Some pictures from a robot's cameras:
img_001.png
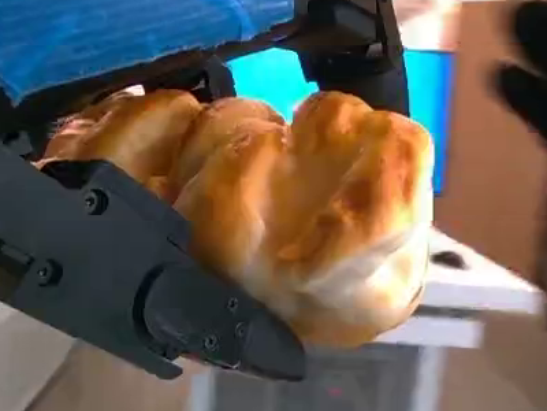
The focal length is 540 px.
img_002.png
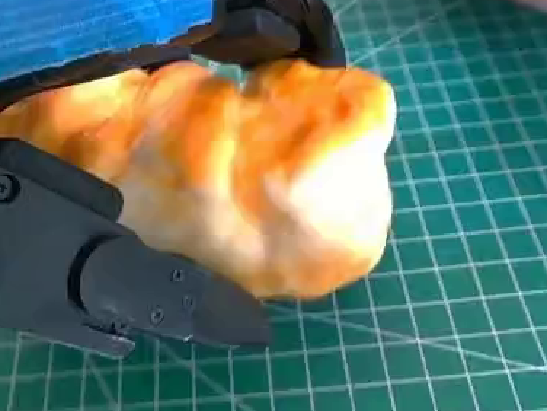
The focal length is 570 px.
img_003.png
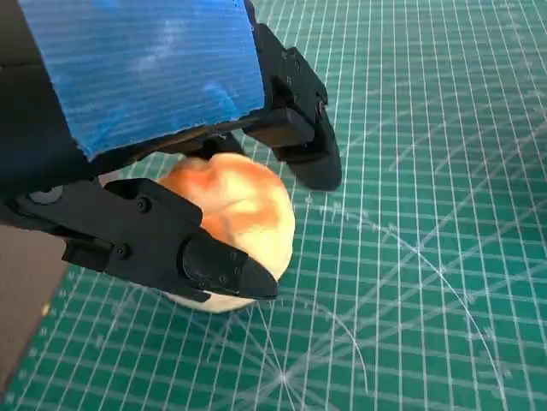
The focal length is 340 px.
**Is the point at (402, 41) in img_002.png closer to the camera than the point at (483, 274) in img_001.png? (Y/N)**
Y

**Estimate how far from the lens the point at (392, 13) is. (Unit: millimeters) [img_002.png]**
222mm

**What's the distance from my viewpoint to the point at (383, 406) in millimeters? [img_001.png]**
1238mm

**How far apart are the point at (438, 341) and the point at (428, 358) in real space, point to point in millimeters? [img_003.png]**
9mm

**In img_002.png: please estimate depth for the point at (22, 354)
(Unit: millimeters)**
153mm

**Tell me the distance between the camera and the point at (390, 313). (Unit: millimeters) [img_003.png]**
158mm

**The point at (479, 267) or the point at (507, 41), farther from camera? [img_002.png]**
The point at (507, 41)

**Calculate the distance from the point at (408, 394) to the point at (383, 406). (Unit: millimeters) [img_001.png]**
63mm

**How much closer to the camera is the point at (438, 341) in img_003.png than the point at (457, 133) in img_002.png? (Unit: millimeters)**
41mm

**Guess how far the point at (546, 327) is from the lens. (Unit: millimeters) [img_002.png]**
154mm

